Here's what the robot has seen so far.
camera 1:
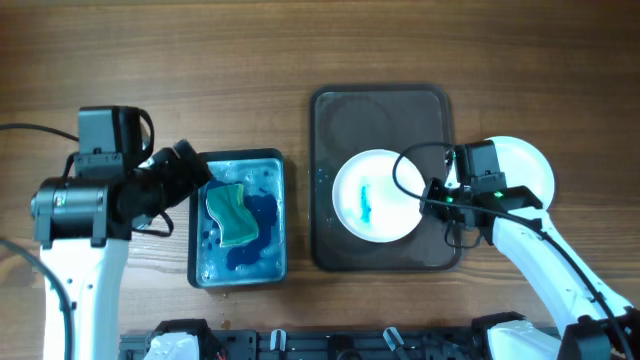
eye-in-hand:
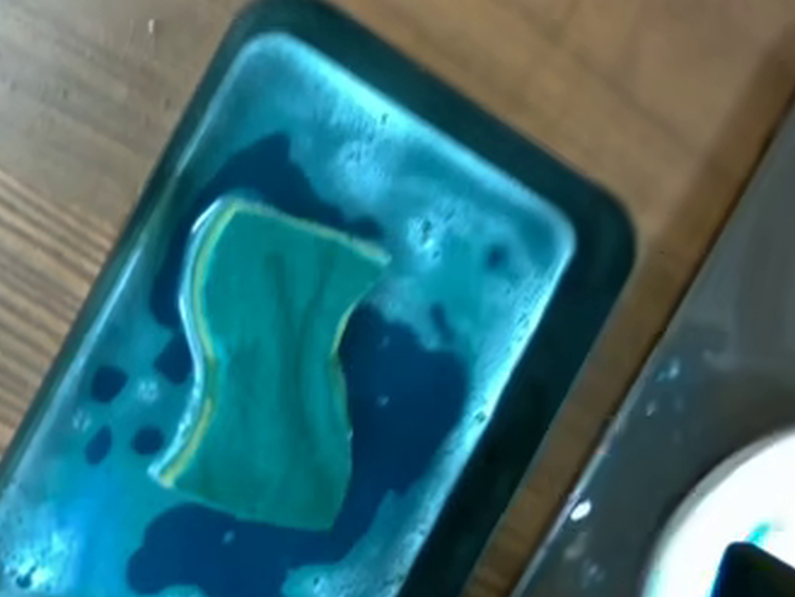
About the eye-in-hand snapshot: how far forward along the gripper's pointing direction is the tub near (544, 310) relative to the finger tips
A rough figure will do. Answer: about 248 mm
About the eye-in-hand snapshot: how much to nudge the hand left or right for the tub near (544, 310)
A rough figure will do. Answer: 88 mm to the right
